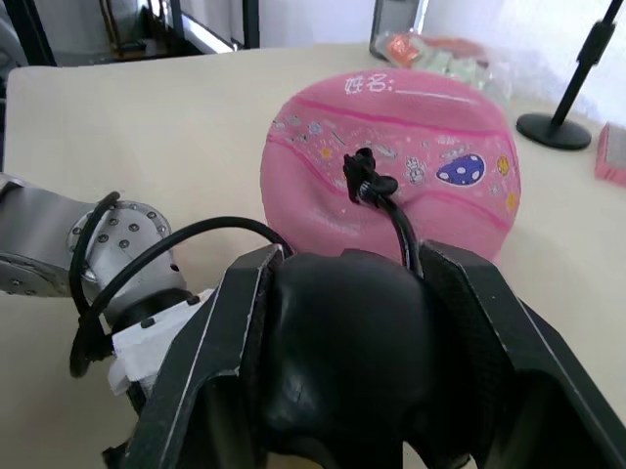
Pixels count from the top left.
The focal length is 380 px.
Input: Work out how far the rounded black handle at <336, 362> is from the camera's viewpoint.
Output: approximately 6.3 cm
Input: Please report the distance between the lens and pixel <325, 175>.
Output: approximately 25.8 cm
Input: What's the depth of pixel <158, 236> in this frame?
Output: approximately 23.2 cm
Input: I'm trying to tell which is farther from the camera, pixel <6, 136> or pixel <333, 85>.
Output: pixel <6, 136>
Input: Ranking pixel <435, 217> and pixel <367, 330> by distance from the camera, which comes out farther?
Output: pixel <435, 217>
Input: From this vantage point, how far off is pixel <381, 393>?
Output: approximately 6.0 cm
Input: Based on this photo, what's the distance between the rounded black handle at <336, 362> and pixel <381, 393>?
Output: approximately 0.8 cm
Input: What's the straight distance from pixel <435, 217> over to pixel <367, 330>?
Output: approximately 17.3 cm
